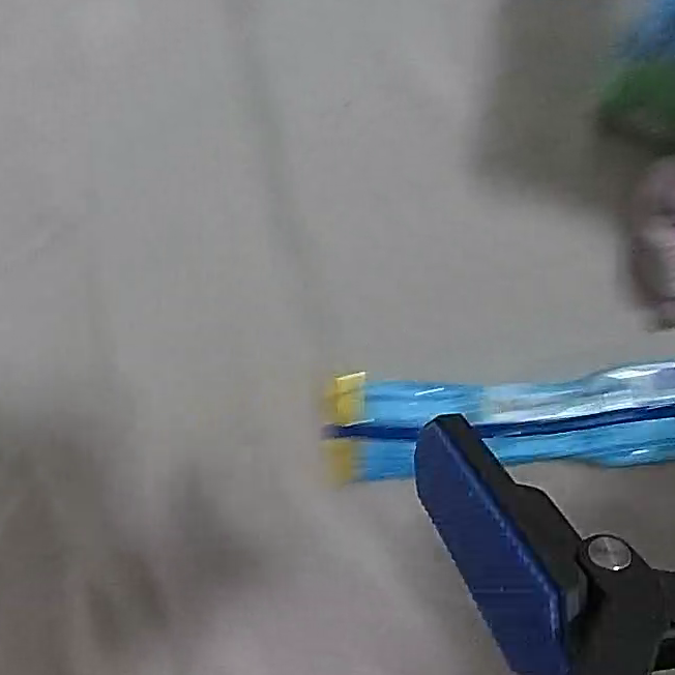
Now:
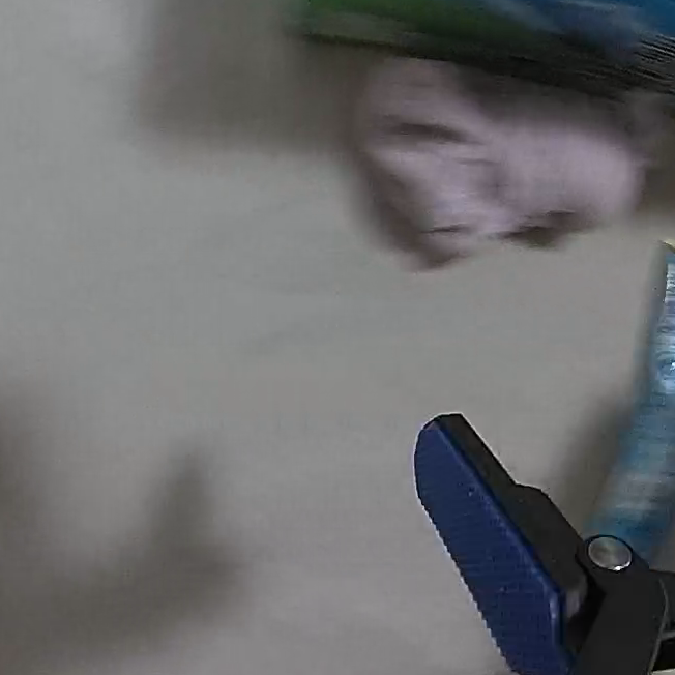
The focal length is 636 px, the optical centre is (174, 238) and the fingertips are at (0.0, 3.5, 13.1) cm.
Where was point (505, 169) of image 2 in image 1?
out of view
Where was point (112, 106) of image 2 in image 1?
[450, 153]
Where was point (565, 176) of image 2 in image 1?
out of view
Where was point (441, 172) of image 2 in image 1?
out of view
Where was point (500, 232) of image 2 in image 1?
out of view
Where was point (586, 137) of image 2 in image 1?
out of view
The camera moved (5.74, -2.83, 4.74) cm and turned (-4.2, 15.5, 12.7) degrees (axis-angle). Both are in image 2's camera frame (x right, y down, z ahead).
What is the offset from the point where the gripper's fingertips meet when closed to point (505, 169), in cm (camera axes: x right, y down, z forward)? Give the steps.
Same point in image 1: out of view, so can't triangulate
Estimated depth ≈ 19.3 cm
Right of the camera ≈ 11.2 cm
Down from the camera ≈ -2.3 cm
From the fingertips = (right, down, depth) - fingertips = (11.2, -2.3, 19.3) - (0.0, 3.5, 13.1) = (11.2, -5.8, 6.2) cm
Between the fingers? no
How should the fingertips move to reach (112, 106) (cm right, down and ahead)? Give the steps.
Same point in image 1: (450, 153)
Lens distortion: too large to triangulate
Estimated depth ≈ 22.8 cm
Right of the camera = (x - centre x) · depth / focal length = (112 - 174) · 22.8 / 636 = -2.2 cm
Down from the camera = (y - centre y) · depth / focal length = (106 - 238) · 22.8 / 636 = -4.7 cm
From the fingertips = (right, down, depth) - fingertips = (-2.2, -4.7, 22.8) - (0.0, 3.5, 13.1) = (-2.2, -8.2, 9.7) cm
Between the fingers? no
